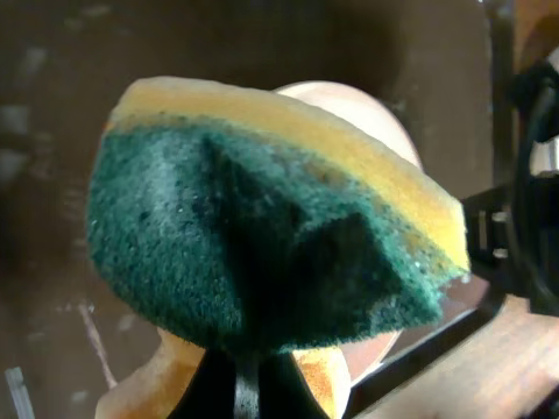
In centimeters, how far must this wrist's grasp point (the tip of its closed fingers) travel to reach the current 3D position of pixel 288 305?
2.6

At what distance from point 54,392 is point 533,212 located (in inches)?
10.37

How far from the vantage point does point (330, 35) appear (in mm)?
233

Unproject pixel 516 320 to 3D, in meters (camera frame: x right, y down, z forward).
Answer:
(0.249, 0.118, 0.415)

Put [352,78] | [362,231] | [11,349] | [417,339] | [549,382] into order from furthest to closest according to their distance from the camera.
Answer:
[549,382] > [417,339] > [352,78] > [11,349] > [362,231]

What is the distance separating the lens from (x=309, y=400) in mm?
61

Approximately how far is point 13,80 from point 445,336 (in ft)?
1.17

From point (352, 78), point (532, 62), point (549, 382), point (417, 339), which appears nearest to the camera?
point (352, 78)

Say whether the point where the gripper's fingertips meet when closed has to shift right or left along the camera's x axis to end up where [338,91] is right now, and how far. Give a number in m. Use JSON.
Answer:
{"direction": "right", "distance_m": 0.043}

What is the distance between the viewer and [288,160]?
7.3 centimetres

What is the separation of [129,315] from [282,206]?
0.14 meters

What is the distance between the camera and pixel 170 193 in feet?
0.25

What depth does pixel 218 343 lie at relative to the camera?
0.254ft

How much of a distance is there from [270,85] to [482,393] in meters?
0.37

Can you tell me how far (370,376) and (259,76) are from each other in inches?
8.94

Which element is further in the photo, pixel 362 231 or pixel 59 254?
pixel 59 254

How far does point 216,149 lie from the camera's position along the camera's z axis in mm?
74

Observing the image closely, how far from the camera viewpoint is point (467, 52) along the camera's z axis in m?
0.32

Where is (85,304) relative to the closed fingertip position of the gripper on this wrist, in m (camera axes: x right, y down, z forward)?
(-0.080, 0.009, 0.070)

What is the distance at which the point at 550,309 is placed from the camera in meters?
0.22

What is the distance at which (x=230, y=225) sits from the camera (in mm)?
76

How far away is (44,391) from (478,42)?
0.39 m

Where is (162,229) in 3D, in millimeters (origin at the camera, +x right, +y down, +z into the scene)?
(-24, 4, 76)

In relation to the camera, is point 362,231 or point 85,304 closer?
point 362,231

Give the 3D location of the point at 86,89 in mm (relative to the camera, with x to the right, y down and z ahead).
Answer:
(-84, -52, 158)

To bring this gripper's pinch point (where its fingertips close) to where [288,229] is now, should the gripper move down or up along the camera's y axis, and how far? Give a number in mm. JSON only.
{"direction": "up", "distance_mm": 30}

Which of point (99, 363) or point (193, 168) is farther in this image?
point (99, 363)
